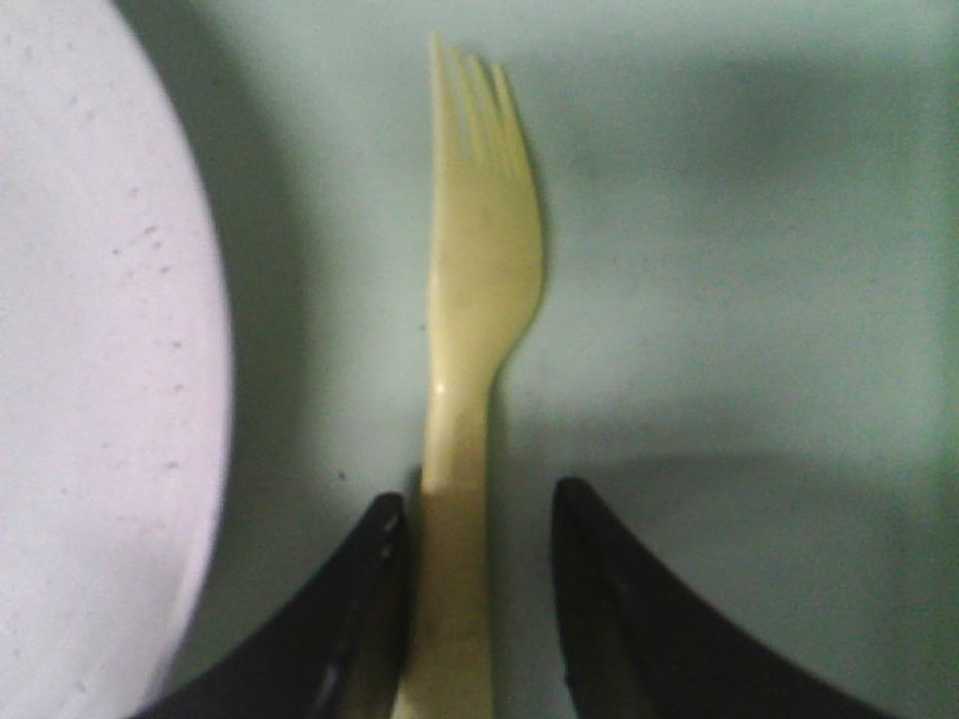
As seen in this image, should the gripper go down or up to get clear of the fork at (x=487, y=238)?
down

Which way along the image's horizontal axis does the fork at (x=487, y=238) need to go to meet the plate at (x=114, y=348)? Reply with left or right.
left

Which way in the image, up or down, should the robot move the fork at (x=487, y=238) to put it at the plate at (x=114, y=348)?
down

